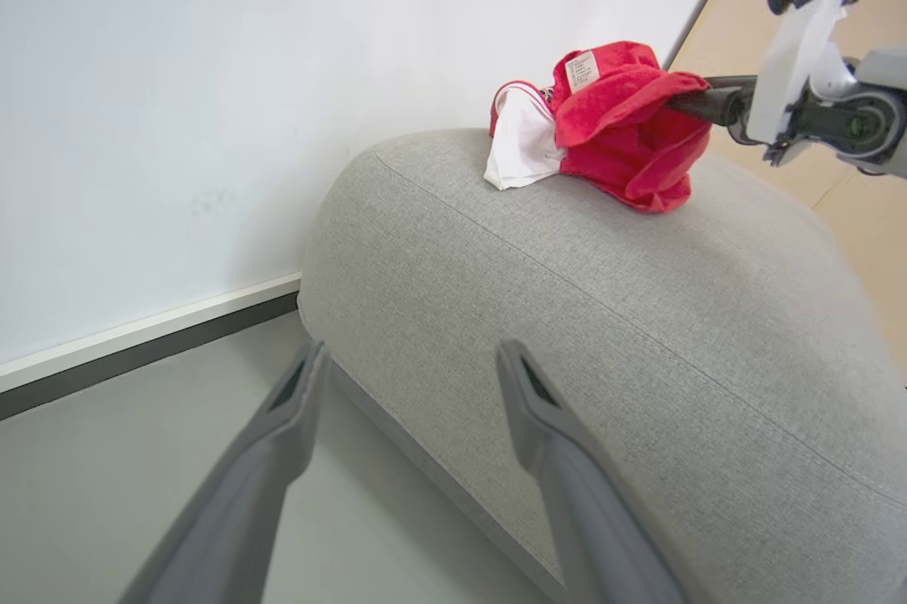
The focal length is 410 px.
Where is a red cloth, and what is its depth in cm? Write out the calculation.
Location: (635, 143)
Edge pixels: (602, 189), (650, 49)
Span in the image = sqrt((650 - 602)^2 + (189 - 49)^2) = 148 px
Actual span ≈ 12.5 cm
Distance = focal length * actual span / span in the image = 410 * 12.5 / 148 = 34.6 cm
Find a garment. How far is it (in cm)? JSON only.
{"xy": [526, 156], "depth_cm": 37.5}
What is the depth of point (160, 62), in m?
0.349
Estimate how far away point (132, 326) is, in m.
0.483
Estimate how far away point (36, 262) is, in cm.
37.0
